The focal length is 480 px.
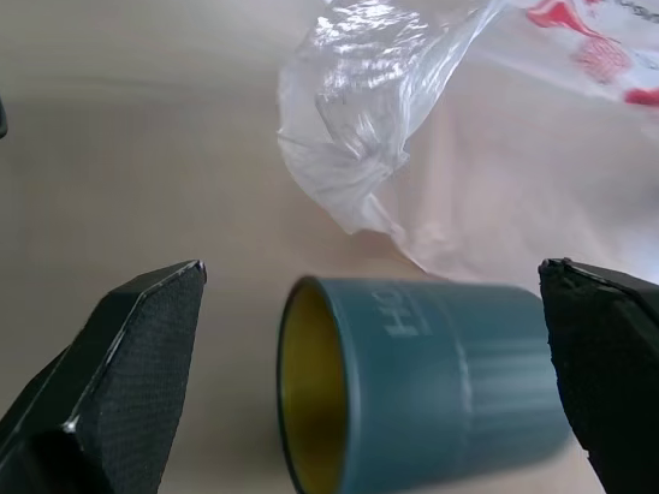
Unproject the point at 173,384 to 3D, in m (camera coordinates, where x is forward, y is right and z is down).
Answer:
(0.082, -0.027, 0.024)

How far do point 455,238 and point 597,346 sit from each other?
19.0 cm

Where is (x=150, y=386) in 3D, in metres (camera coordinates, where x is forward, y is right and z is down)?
(0.073, -0.027, 0.021)

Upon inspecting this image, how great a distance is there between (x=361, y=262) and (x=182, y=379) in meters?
0.161

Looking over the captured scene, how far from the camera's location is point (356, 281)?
0.153 m

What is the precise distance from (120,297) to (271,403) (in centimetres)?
10.1

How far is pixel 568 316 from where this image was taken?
88mm

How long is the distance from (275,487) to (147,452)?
84mm

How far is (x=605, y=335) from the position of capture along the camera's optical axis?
76mm

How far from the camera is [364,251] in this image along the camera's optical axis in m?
0.247

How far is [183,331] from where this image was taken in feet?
0.291

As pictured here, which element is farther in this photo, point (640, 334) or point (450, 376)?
point (450, 376)

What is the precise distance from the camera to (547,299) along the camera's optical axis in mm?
97

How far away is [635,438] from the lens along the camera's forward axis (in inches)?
2.70

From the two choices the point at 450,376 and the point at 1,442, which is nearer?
the point at 1,442

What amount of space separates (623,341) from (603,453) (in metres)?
0.020

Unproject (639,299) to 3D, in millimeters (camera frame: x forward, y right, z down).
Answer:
(72, 47, 8)

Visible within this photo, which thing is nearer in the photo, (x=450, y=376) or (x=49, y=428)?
(x=49, y=428)

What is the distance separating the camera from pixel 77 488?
0.059 metres

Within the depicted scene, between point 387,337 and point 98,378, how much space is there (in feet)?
0.286

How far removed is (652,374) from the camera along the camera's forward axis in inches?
2.56
